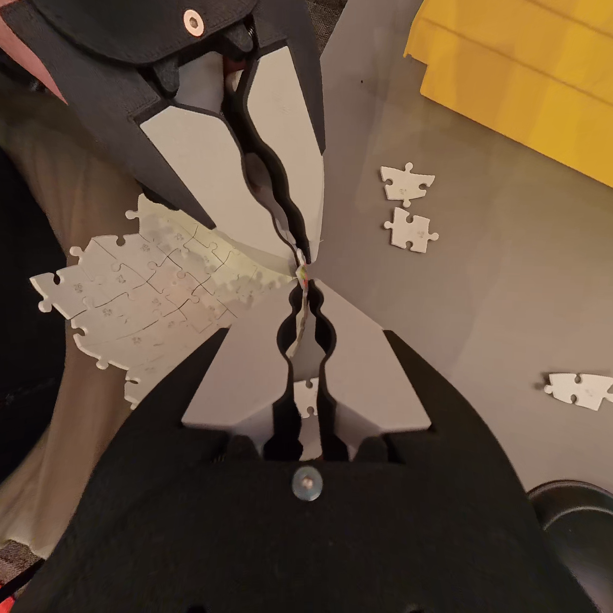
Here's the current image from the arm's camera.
- Of the spot at pixel x=470, y=29 and the spot at pixel x=354, y=34, is the latter farther from the camera?
- yes
- How much more distant from the viewpoint is the spot at pixel x=330, y=200 than the spot at pixel x=127, y=141, in cm?
- about 11.7 centimeters
- What's the depth to the spot at pixel x=94, y=404, in cm?
- about 22.0 centimeters
- Let me check the distance from the spot at pixel x=94, y=404 to the spot at pixel x=249, y=137. (in cm)
- about 24.8 centimeters
- Where along the depth axis is the spot at pixel x=393, y=39, counting from the camera, in cm?
- about 20.5 centimeters
- Camera-to-spot at pixel x=249, y=137 range, in cm?
- about 11.0 centimeters
- Q: distance between the spot at pixel x=470, y=29 and the spot at pixel x=127, y=141, in cm?
- about 19.1 centimeters
